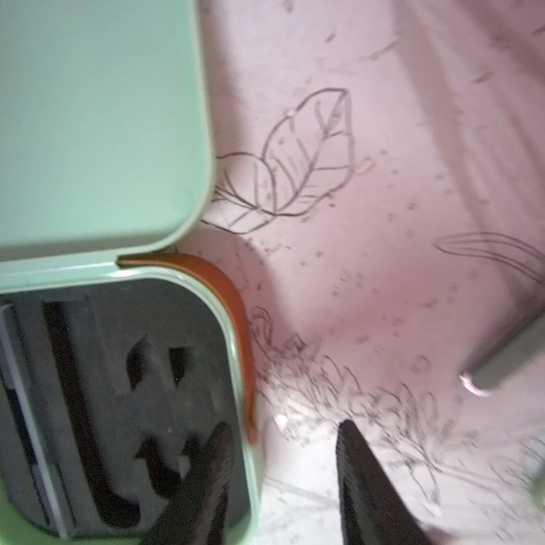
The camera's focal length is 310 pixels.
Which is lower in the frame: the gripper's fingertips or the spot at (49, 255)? The gripper's fingertips
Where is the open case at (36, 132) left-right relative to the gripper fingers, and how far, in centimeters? Left 8.4 cm
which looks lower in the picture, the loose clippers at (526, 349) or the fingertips The fingertips
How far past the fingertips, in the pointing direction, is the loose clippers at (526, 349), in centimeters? About 1.9 cm
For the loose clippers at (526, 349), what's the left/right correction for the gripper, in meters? Right 0.082 m
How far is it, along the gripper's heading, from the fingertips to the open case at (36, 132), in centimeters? About 4.6 cm
